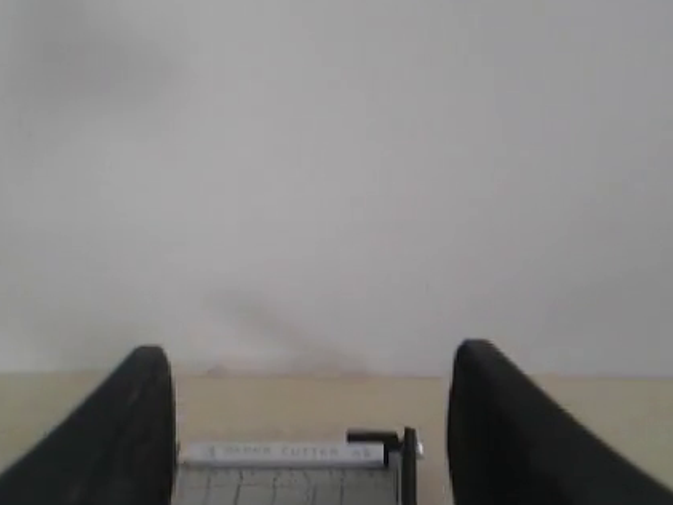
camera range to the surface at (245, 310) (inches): 29.6
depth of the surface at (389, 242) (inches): 27.5
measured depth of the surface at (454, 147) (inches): 25.5
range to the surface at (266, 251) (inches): 28.2
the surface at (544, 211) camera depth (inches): 26.4
